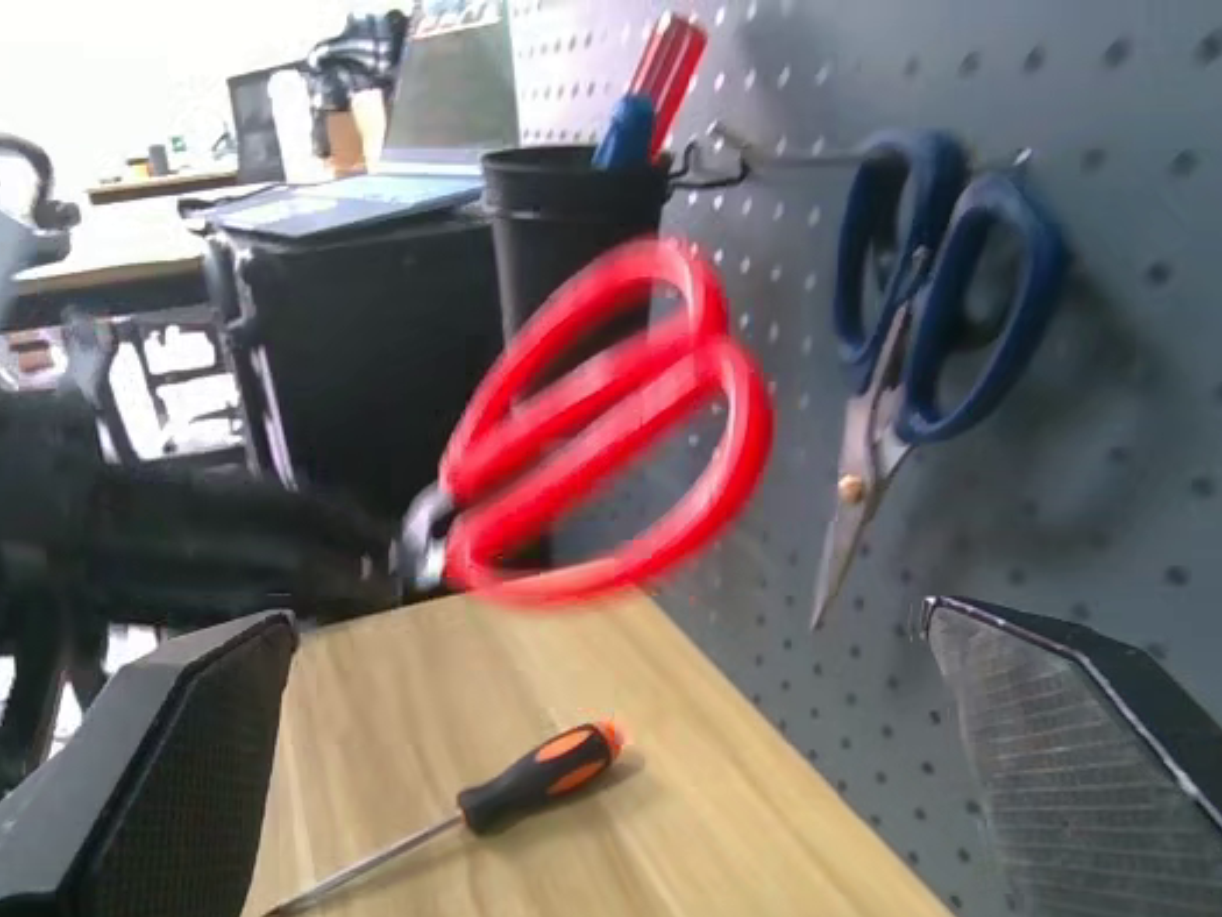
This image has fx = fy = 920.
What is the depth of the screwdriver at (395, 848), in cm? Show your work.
Real size ≈ 17.2 cm
Edges: (264, 914), (620, 736)
Size in pixels = √((620 - 264)² + (914 - 736)²) = 398 px
Distance = focal length × real size / size in pixels = 920 × 17.2 / 398 = 39.8 cm
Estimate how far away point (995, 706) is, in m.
0.091
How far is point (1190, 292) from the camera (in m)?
0.207
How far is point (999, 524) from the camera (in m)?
0.278
